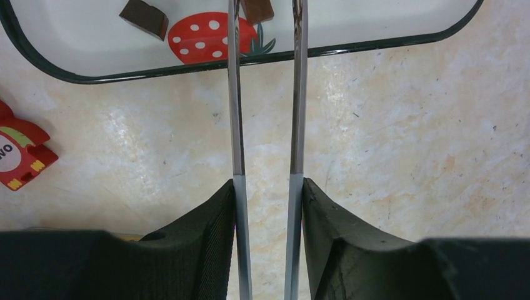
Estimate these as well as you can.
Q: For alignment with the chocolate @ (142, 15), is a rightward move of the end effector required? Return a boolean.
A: False
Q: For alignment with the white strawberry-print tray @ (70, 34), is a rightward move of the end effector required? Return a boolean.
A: False
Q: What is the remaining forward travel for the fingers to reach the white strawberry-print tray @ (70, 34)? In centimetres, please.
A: 11cm.
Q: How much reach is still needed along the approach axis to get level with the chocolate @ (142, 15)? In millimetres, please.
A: 101mm.
